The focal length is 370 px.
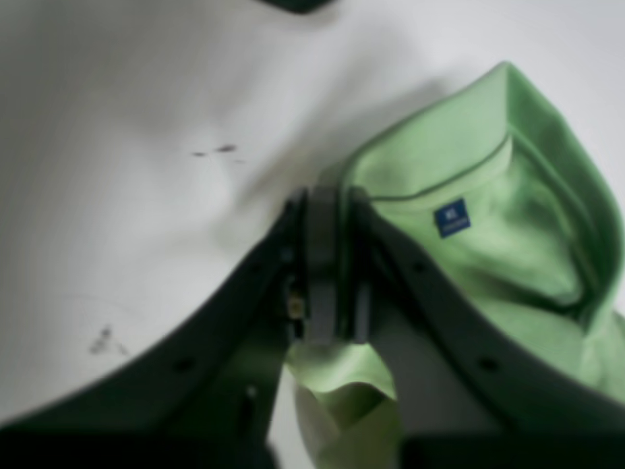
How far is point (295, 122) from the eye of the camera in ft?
0.812

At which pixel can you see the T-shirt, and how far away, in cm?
[513,259], 21.9 cm

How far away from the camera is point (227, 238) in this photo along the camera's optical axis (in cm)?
22.7

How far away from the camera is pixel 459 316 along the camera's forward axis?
0.220ft

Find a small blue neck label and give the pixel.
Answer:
[452,218]

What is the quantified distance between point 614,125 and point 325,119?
26.2 centimetres

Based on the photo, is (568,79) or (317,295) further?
(568,79)

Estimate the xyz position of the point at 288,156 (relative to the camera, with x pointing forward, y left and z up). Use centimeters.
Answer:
(24.3, 1.5, 5.1)

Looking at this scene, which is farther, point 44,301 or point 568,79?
point 568,79

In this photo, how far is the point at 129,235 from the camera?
0.217 meters

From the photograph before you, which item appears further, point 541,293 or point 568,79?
point 568,79

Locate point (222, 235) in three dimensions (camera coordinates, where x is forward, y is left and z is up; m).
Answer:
(0.227, 0.053, 0.000)

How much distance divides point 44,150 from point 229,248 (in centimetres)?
11.5

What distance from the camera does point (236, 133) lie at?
239mm

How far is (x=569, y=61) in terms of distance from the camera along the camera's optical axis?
30.7 cm

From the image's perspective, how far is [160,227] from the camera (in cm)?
22.0

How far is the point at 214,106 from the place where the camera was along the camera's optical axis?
0.239m

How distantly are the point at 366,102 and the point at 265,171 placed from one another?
0.089 m
